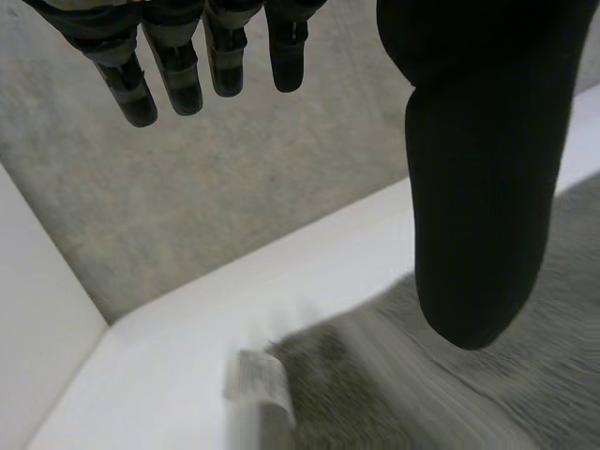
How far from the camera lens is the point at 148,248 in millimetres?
614

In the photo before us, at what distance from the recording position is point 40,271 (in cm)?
51.3

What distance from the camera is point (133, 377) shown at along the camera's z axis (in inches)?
15.35

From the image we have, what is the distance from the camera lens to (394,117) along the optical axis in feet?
2.12

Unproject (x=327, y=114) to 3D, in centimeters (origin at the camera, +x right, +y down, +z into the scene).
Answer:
(4.5, -19.2, 62.3)

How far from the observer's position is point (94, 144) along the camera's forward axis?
56.7 cm

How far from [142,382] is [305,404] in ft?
0.67

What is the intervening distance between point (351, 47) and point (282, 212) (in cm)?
29.8

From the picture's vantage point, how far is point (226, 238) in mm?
634

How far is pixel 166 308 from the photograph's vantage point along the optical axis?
55.4cm

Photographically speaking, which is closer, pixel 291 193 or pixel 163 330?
pixel 163 330

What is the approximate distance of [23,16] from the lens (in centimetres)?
51.8

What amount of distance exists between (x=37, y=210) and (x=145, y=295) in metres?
0.21

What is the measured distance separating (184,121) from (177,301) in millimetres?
284

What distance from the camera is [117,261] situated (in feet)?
2.00

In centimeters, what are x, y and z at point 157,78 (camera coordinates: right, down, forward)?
(-21.9, -23.0, 56.2)

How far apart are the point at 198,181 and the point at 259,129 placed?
5.19 inches

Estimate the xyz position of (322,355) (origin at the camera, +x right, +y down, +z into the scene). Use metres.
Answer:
(0.017, 0.100, 0.289)

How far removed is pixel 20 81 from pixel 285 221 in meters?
0.45

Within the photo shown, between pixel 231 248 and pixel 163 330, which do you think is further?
pixel 231 248
